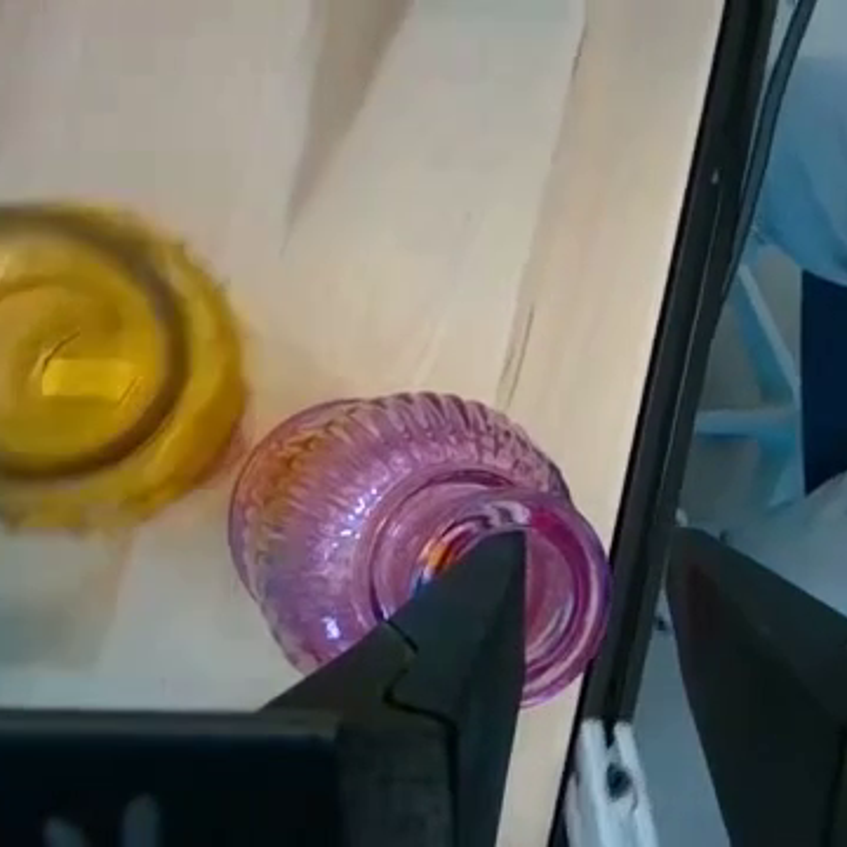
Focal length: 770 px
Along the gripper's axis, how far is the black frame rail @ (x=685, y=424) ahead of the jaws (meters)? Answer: About 0.132 meters.
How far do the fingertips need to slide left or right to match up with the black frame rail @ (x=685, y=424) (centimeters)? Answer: Probably 3.7 centimeters to the right.
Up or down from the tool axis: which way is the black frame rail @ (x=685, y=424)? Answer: Move down.
